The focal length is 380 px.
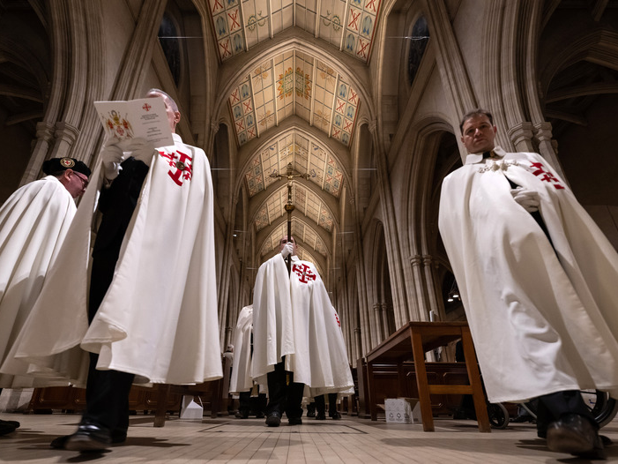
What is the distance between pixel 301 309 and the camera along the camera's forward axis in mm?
3793

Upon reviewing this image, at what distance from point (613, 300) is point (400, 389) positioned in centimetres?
389

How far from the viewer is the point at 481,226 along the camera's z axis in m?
1.81

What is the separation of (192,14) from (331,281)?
15881mm

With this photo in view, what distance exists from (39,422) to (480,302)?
10.3 ft

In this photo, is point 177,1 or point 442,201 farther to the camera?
point 177,1

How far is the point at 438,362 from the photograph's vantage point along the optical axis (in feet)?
17.7

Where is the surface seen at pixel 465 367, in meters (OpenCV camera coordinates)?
(2.18, 1.90, 5.42)

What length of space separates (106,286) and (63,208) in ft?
3.61

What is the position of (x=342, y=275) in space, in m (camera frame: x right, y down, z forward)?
(1.70, 2.25, 19.63)

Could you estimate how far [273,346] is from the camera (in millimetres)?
3301

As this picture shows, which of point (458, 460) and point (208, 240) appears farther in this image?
point (208, 240)

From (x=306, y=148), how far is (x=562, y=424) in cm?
1738

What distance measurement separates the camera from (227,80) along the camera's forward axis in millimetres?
12108

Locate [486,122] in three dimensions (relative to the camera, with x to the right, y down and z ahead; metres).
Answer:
(0.99, -0.61, 2.17)

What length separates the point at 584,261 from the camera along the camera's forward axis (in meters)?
1.79

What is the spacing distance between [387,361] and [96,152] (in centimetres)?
503

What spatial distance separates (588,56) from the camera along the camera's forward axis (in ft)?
26.3

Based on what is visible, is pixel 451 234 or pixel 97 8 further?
pixel 97 8

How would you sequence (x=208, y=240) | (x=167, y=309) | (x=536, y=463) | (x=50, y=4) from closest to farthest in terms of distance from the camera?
(x=536, y=463)
(x=167, y=309)
(x=208, y=240)
(x=50, y=4)

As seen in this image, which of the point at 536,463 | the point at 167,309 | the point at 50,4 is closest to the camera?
the point at 536,463

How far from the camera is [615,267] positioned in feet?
5.59

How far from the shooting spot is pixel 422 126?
948 centimetres
